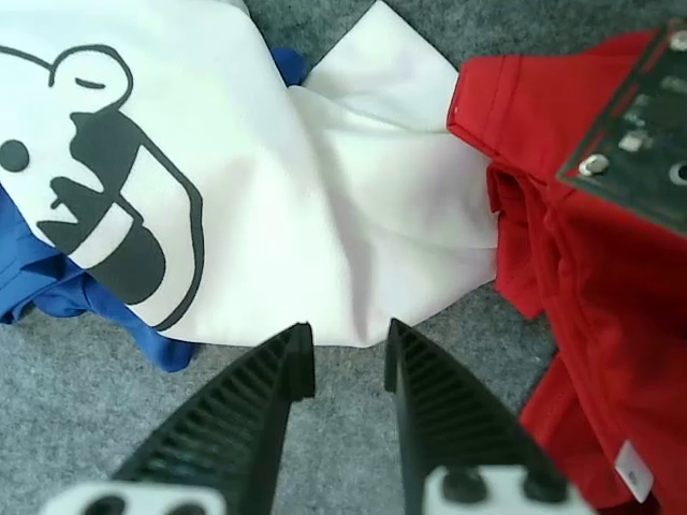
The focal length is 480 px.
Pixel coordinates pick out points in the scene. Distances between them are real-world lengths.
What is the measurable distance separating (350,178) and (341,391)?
0.105 metres

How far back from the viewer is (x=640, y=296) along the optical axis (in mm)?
178

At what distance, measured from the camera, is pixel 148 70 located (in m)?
0.163

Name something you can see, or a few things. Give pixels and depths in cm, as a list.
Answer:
- white shirt (301, 193): 17.2 cm
- blue shirt (55, 290): 21.1 cm

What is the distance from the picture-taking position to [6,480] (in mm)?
257

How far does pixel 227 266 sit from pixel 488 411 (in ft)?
0.373

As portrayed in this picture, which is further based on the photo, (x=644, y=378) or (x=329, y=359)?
(x=329, y=359)

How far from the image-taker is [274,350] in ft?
0.390

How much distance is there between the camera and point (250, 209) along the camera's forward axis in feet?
0.561

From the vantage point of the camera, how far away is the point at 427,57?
0.202 metres

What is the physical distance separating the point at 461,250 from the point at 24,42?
6.93 inches

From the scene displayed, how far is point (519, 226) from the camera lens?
199 mm

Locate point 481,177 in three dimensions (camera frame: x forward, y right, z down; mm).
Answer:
(201, 58, -34)

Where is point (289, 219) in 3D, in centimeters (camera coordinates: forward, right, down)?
(17.4, -1.9, -1.4)

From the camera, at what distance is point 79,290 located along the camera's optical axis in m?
0.211

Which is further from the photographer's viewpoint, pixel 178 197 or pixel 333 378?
pixel 333 378

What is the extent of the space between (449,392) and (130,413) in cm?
20.2

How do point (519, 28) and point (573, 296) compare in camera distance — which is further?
point (519, 28)
